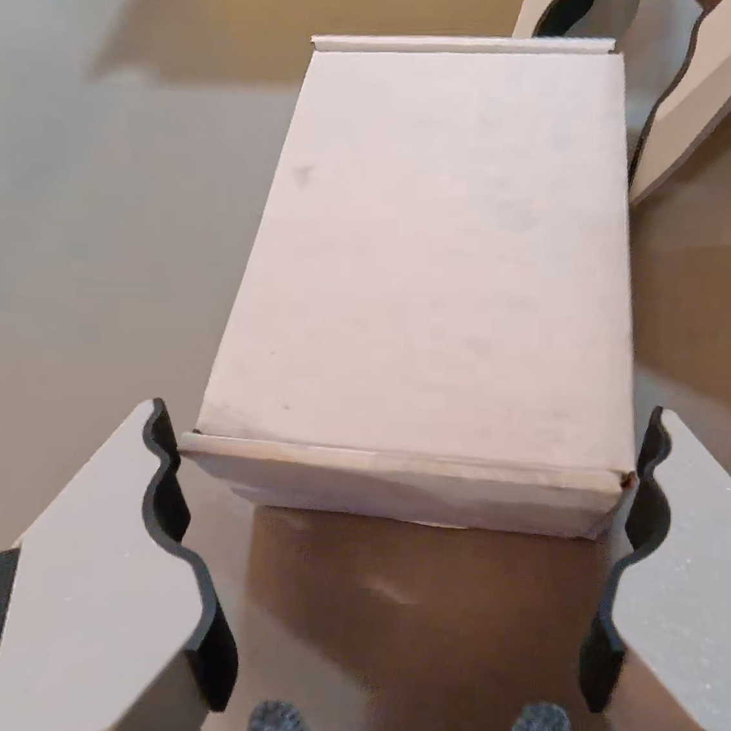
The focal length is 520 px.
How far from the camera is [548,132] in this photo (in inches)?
6.50

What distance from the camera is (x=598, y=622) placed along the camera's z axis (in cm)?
6.6

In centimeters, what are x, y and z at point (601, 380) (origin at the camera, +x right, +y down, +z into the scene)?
(5.7, 0.5, 11.9)

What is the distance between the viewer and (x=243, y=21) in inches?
12.59

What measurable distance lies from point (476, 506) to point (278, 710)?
84mm

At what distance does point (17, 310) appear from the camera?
0.236 meters

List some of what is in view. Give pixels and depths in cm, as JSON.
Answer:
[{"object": "grey table", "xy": [34, 292], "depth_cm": 23.9}, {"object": "closed white mailer box", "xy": [434, 258], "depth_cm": 14.7}]

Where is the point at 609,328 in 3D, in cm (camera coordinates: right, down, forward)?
(6.2, -0.8, 12.7)

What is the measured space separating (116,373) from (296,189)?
0.335ft

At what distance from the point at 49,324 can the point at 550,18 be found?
0.727ft

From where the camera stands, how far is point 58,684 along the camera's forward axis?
62 millimetres

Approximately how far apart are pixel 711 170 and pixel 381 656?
0.230 meters

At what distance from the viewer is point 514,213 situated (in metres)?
0.151

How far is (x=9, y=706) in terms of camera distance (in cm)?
6.0

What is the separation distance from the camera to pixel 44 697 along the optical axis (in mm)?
61
